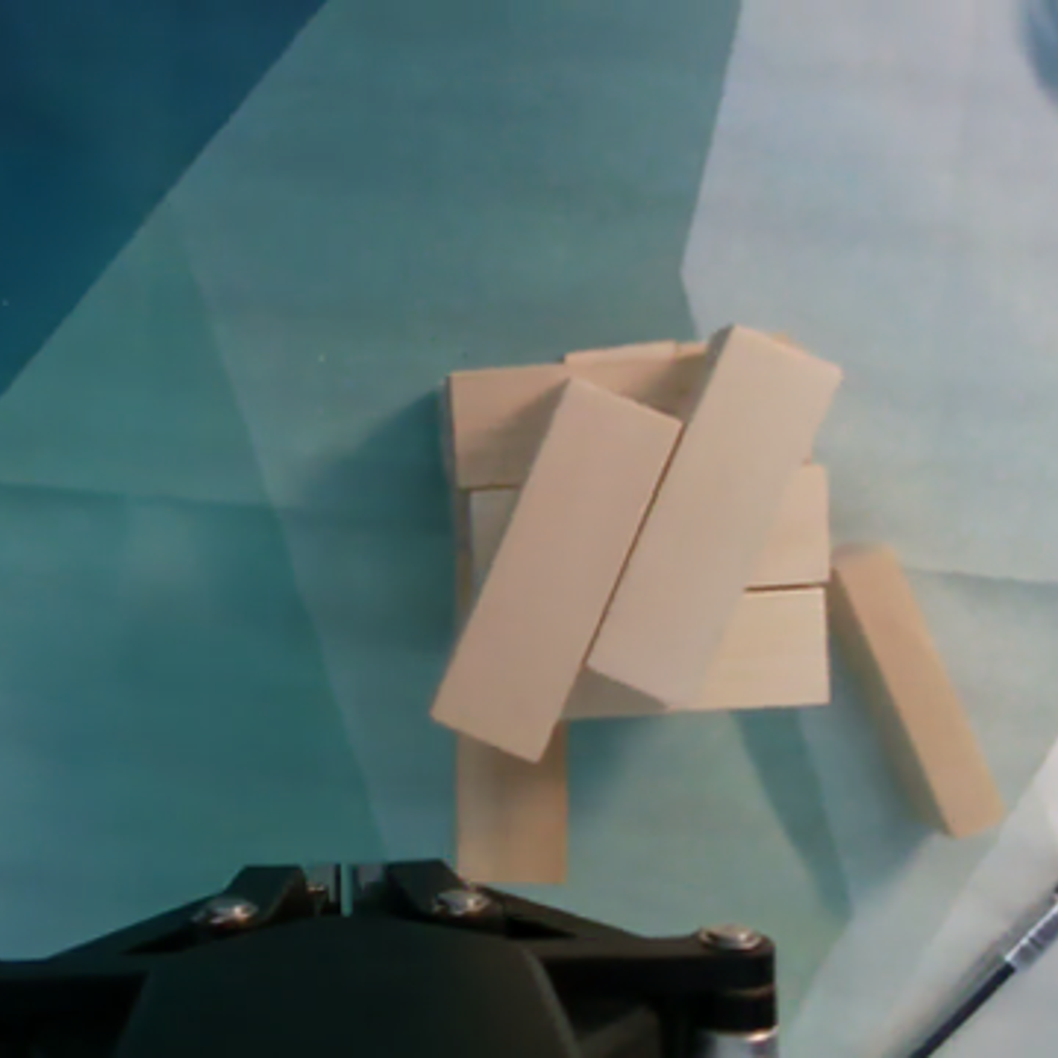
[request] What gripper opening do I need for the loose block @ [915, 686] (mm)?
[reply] approximately 20 mm
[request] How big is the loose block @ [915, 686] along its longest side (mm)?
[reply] approximately 79 mm
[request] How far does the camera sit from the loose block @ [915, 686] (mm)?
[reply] approximately 335 mm
